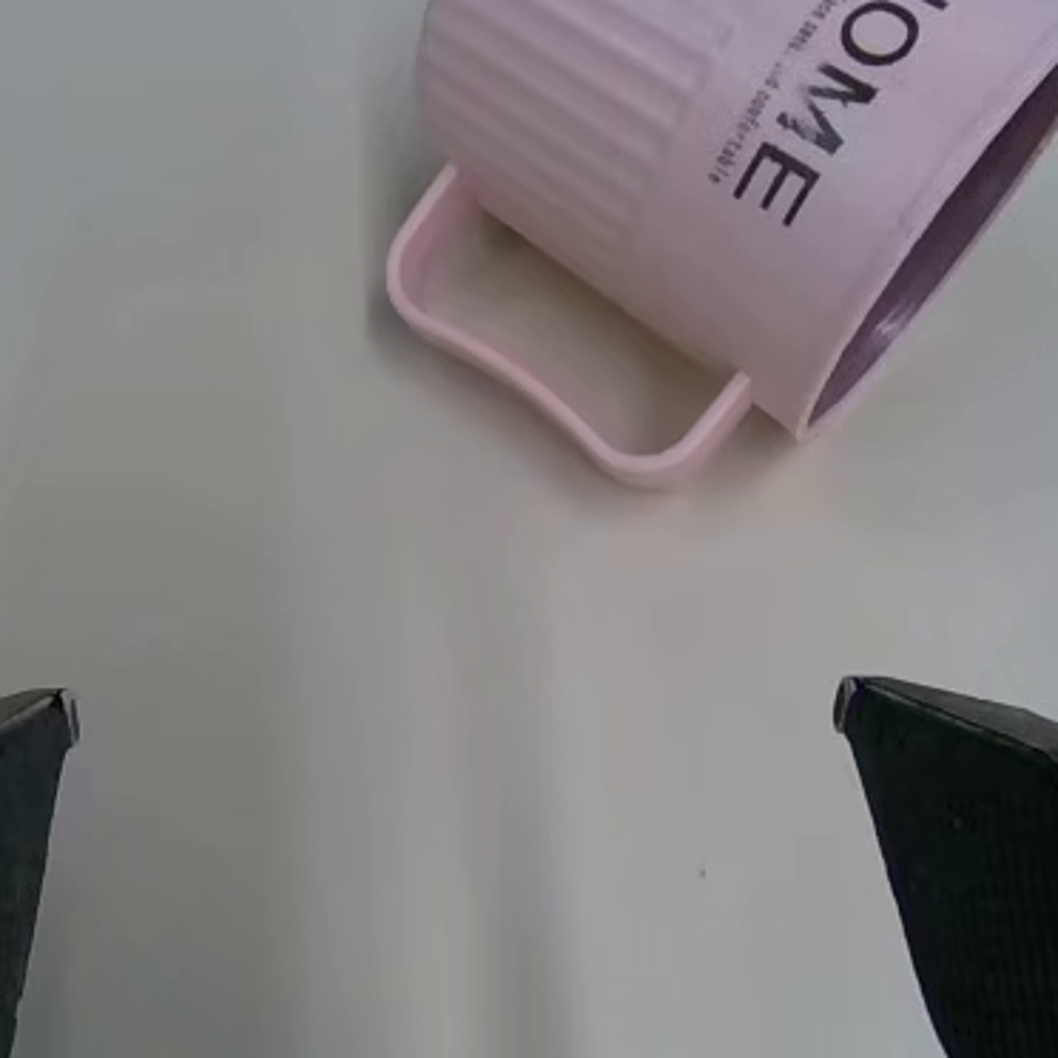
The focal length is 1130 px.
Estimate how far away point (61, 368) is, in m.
0.246
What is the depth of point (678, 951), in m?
0.200
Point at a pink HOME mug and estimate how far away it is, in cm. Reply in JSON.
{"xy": [763, 157], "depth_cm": 17.7}
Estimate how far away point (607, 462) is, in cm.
21.2
